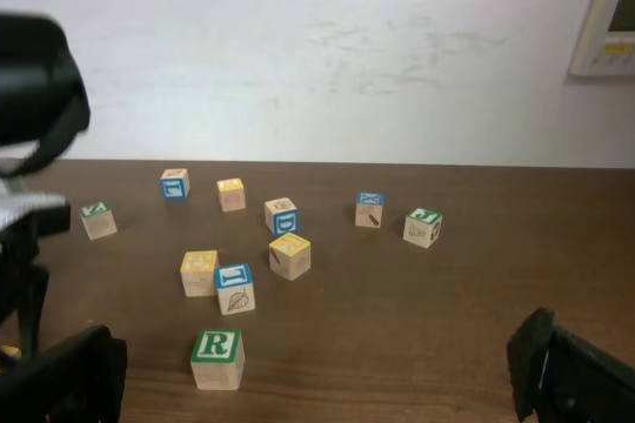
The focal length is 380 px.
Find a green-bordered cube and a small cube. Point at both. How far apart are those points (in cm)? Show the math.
Green-bordered cube: at (97, 216), depth ≈ 43.5 cm
Small cube: at (289, 248), depth ≈ 36.7 cm
Difference in the image plane ≈ 22.5 cm
Depth difference = 43.5 - 36.7 = 6.8 cm
Distance = √(difference in the image plane² + depth difference²) = √(22.5² + 6.8²) = 23.5 cm
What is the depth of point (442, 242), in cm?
42.4
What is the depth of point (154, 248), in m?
0.424
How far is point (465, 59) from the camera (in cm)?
53.1
